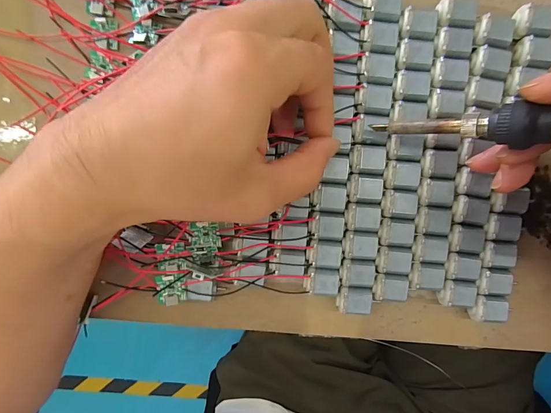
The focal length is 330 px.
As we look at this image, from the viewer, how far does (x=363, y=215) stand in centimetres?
22.1

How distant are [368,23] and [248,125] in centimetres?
13.7

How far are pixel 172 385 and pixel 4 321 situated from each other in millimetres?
1014

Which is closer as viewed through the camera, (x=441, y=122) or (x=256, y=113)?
(x=256, y=113)

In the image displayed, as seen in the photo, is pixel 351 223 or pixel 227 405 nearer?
pixel 351 223

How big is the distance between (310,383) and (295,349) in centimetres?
3.9

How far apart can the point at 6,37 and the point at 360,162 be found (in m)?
0.243

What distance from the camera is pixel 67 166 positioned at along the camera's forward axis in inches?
5.48

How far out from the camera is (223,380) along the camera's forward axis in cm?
39.2

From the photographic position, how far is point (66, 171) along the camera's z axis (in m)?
0.139

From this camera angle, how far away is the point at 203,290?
225 mm

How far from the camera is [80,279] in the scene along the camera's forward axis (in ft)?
0.612

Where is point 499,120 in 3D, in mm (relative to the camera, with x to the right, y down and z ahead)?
(107, -41, 152)

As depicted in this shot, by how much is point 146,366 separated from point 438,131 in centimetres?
113.4

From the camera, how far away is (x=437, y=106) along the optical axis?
0.698 ft

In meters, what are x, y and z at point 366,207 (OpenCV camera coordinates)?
(0.063, 0.001, 0.221)

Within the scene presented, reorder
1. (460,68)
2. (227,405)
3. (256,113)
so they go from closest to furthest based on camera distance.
(256,113), (460,68), (227,405)

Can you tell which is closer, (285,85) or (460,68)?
(285,85)

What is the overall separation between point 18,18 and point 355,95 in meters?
0.224

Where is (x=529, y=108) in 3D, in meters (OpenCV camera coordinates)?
(0.116, -0.044, 0.144)

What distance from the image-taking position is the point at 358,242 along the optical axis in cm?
21.9

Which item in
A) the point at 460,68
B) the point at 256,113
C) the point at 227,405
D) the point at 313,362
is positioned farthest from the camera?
the point at 227,405

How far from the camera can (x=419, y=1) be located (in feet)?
0.749
